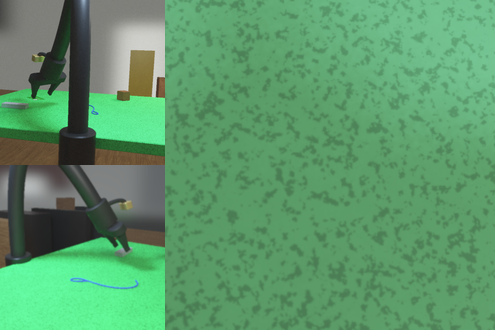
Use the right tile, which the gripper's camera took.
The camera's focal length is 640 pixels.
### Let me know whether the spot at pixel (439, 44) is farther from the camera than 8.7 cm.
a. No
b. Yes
b.

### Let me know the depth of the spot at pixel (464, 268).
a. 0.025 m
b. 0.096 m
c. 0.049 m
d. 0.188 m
d.

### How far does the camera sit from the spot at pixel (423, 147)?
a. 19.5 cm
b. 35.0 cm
a.

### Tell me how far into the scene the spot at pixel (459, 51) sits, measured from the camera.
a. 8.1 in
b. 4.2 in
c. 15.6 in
a.

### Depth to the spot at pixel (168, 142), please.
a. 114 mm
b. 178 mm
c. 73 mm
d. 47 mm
b.

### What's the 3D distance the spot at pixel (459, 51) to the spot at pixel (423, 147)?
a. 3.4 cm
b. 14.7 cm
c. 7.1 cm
a.

